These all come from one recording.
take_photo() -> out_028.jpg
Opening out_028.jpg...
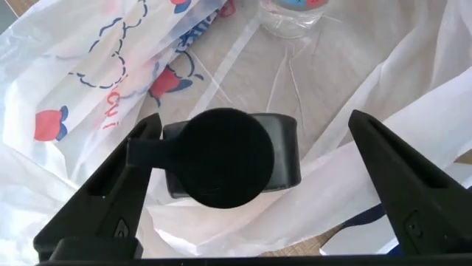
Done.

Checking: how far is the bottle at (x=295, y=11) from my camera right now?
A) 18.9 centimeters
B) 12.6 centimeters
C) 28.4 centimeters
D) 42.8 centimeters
A
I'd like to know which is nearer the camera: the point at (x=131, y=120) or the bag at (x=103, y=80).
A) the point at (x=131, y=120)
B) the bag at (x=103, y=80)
B
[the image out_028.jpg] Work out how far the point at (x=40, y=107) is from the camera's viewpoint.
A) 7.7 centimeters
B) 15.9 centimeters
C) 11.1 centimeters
B
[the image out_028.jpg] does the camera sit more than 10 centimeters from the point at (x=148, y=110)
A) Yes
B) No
A
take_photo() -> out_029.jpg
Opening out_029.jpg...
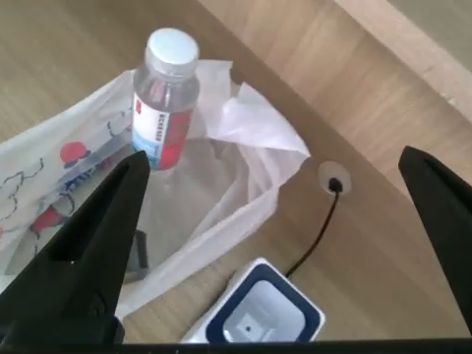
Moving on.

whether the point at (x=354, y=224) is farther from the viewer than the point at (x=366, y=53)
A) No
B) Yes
B
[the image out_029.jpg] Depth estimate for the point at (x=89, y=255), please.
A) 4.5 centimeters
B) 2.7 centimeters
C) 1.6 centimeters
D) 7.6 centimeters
D
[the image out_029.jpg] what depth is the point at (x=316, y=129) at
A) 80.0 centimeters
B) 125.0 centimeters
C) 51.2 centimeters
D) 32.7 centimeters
C
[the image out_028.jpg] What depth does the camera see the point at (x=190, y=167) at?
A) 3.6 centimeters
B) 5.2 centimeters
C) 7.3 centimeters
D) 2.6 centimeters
C
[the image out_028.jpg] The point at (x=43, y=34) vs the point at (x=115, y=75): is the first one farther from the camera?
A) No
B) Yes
A
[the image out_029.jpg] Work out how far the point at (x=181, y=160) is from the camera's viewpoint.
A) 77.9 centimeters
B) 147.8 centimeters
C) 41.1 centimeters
C
